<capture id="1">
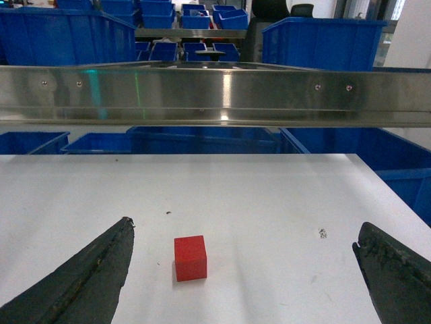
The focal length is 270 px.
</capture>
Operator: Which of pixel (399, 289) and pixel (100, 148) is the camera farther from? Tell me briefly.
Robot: Pixel (100, 148) lies farther out.
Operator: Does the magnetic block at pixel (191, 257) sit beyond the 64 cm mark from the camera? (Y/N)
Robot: N
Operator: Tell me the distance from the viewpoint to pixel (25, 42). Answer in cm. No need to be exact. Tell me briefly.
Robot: Roughly 85 cm from the viewpoint.
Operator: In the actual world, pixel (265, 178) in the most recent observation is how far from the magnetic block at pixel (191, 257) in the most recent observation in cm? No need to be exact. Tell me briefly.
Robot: Roughly 25 cm.
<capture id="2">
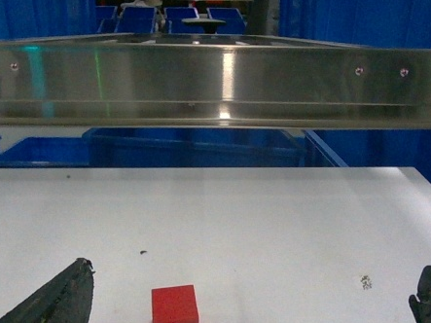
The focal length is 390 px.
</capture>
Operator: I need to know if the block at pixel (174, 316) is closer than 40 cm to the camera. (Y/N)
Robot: Y
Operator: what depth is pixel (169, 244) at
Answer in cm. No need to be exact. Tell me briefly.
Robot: I'd say 41 cm.
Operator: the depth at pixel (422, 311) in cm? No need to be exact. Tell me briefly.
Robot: I'd estimate 9 cm.
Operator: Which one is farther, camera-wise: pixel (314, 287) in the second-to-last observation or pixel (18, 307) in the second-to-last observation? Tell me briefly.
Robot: It would be pixel (314, 287) in the second-to-last observation.
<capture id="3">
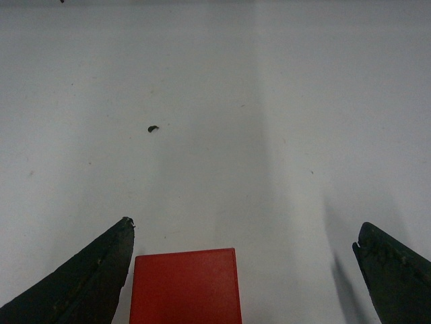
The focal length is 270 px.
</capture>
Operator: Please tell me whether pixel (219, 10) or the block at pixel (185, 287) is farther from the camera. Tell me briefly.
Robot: Pixel (219, 10) is further away.
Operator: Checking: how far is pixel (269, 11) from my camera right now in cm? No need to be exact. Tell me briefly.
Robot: It's 23 cm away.
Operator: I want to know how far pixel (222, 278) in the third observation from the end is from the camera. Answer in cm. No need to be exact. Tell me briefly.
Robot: Approximately 31 cm.
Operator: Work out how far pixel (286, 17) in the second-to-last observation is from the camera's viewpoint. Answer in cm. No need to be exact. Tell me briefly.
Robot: The depth is 113 cm.
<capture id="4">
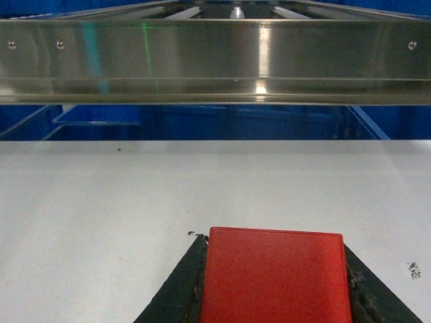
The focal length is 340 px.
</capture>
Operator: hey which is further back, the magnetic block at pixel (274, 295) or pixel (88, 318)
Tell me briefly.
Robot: I'd go with pixel (88, 318).
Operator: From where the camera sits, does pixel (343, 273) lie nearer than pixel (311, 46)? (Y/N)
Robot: Y
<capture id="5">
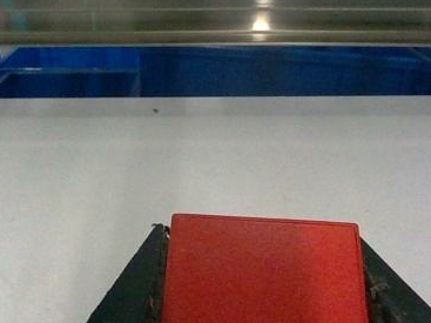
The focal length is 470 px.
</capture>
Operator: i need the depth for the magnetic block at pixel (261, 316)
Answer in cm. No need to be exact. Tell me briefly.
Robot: The magnetic block at pixel (261, 316) sits about 8 cm away.
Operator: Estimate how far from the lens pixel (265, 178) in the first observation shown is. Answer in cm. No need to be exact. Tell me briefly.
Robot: I'd estimate 50 cm.
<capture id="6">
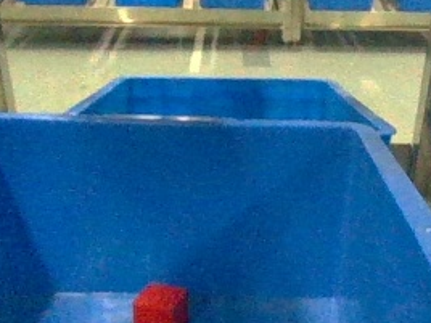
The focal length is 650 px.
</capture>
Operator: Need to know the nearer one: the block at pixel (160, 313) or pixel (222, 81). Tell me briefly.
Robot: It looks like the block at pixel (160, 313) is nearer.
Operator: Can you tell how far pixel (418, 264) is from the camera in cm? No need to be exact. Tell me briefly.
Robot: 30 cm from the camera.
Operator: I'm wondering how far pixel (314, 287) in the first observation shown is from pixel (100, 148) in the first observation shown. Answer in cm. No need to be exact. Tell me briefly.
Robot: Around 138 cm, point to point.
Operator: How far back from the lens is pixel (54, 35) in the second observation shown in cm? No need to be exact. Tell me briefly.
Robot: I'd say 95 cm.
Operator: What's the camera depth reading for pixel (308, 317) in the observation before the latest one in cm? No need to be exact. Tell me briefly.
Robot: Somewhere near 8 cm.
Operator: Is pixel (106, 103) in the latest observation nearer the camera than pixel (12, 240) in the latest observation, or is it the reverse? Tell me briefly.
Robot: That's pixel (12, 240) in the latest observation.
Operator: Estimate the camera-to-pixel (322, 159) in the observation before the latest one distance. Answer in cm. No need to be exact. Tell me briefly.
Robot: It's roughly 42 cm from the lens.
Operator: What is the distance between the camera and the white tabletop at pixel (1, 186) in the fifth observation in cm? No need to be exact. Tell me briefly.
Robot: I'd say 39 cm.
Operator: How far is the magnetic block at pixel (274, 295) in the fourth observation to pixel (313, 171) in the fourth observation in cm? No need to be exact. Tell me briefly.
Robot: It comes to 38 cm.
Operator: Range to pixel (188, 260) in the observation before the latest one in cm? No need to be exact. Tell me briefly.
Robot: Depth: 8 cm.
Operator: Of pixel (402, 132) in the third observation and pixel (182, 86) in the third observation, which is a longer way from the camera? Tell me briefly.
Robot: Pixel (182, 86) in the third observation is more distant.
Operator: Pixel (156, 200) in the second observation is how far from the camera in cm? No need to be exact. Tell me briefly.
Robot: Roughly 49 cm from the viewpoint.
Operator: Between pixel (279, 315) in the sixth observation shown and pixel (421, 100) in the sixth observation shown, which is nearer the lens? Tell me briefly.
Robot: That's pixel (279, 315) in the sixth observation shown.
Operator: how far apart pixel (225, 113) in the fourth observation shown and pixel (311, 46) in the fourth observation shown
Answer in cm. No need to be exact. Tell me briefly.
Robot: About 37 cm.
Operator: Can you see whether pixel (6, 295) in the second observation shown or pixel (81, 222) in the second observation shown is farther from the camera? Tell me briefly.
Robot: Pixel (81, 222) in the second observation shown is further.
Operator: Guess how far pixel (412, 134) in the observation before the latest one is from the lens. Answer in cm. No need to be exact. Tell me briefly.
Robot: I'd say 45 cm.
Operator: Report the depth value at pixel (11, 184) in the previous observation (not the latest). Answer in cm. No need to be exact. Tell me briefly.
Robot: Estimated at 39 cm.
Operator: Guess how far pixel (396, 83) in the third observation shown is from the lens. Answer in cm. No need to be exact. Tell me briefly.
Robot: Close to 18 cm.
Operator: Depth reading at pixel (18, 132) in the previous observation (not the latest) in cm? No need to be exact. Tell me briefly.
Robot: Approximately 45 cm.
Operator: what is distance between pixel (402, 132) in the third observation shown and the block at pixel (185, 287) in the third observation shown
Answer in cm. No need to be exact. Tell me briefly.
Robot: Roughly 15 cm.
